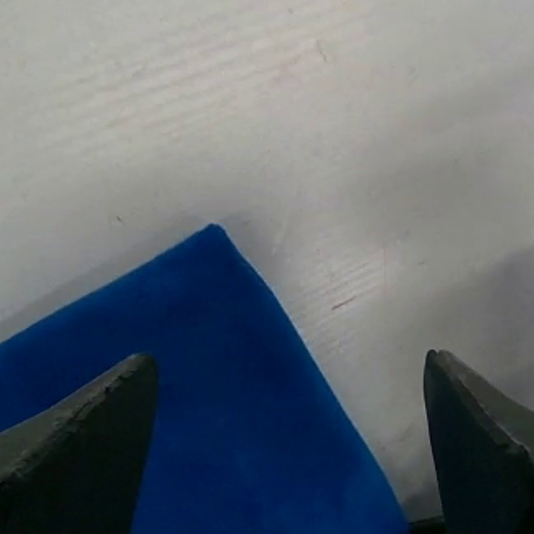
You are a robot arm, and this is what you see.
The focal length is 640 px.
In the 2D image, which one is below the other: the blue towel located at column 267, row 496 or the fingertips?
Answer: The blue towel located at column 267, row 496.
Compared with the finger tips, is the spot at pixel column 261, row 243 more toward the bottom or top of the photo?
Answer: Top.
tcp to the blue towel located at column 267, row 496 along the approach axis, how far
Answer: 0.8 cm.
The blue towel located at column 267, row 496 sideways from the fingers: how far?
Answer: Left 1.3 cm.
